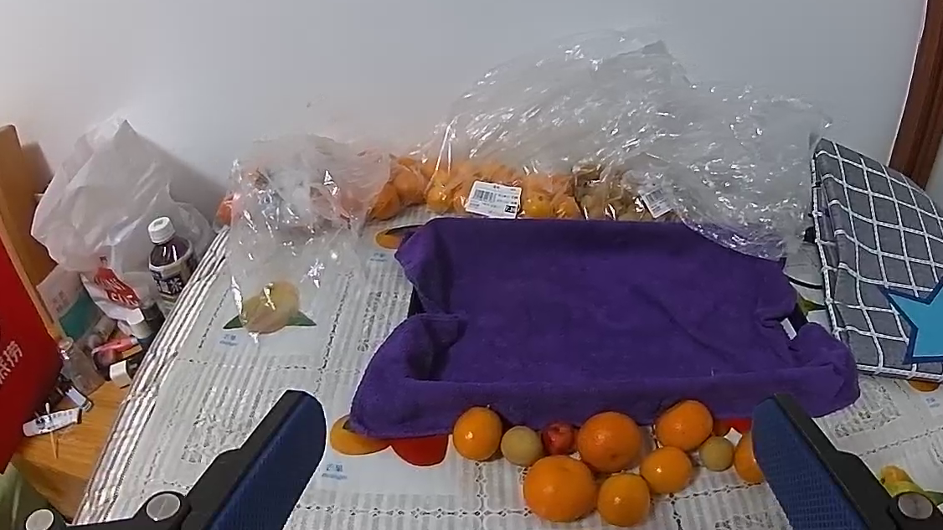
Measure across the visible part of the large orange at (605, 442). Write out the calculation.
Physical size ≈ 4.1 cm
Edge pixels: (576, 442), (641, 442)
Size in the image = 641 - 576 = 65 px
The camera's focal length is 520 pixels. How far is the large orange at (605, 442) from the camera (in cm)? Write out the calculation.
Depth = focal length * physical size / size in the image = 520 * 4.1 / 65 = 32.8 cm
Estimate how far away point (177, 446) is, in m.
0.290
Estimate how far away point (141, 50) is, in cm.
50.1
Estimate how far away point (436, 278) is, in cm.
43.9
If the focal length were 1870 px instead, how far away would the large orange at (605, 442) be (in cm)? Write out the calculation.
Depth = focal length * physical size / size in the image = 1870 * 4.1 / 65 = 118.0 cm
